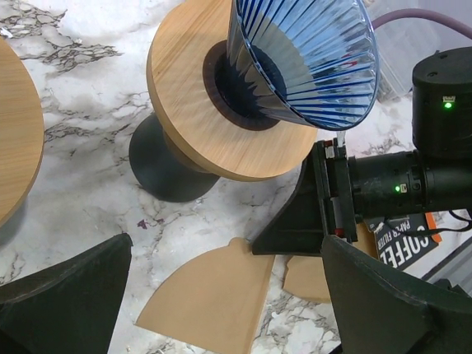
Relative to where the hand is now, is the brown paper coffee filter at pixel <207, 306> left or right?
Left
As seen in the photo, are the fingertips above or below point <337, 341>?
Above
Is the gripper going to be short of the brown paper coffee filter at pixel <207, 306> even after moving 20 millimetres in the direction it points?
Yep
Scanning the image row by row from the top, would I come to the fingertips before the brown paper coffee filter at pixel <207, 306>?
Yep
